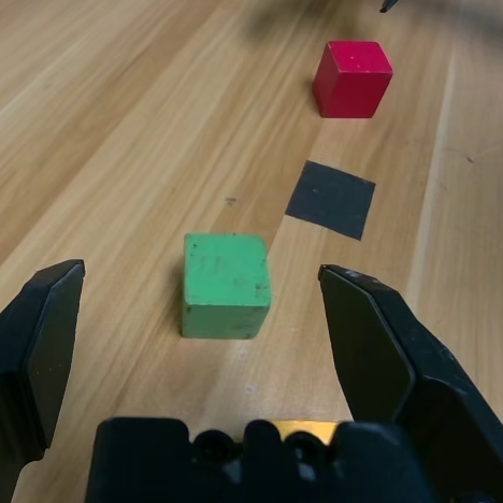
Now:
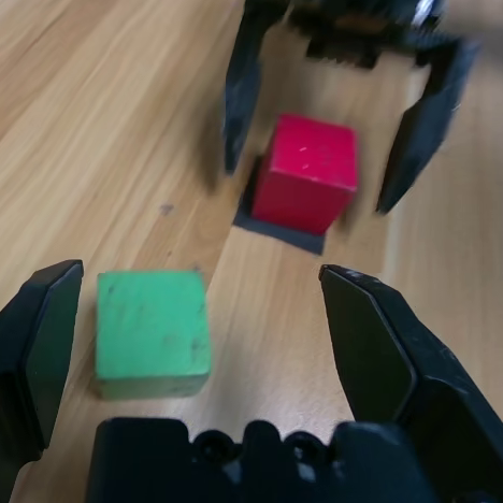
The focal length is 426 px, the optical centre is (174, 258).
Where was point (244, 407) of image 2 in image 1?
[293, 349]
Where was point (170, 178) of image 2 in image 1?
[234, 177]
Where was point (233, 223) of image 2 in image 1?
[286, 212]
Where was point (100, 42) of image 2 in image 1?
[177, 70]
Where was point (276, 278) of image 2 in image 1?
[322, 255]
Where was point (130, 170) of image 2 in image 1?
[202, 169]
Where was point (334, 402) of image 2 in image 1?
hidden
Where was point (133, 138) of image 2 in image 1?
[205, 145]
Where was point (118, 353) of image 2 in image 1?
[201, 288]
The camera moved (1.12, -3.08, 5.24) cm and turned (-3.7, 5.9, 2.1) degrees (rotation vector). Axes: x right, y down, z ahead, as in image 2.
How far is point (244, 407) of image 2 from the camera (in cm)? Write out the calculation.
In image 1: (293, 349)
Lens distortion: small
Without the rotation = (293, 349) rotated by (3.7, -5.9, -2.1) degrees = (248, 315)
Parallax in y = 315 - 407 = -92 px
Pixels from centre = 315 - 258 = 57 px
Depth = (focal length * move down - pixels from centre * move ahead) / parallax = (426 * (-3.08) - 57 * 5.24) / (-92) = (-1312.08 - 298.68) / (-92) = -1610.76 / (-92) = 17.5 cm
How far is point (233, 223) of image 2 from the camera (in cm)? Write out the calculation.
In image 1: (286, 212)
Lens distortion: small
Without the rotation = (286, 212) rotated by (3.7, -5.9, -2.1) degrees = (239, 182)
Parallax in y = 182 - 223 = -41 px
Pixels from centre = 182 - 258 = -76 px
Depth = (focal length * move down - pixels from centre * move ahead) / parallax = (426 * (-3.08) - (-76) * 5.24) / (-41) = (-1312.08 - (-398.24)) / (-41) = -913.84 / (-41) = 22.3 cm
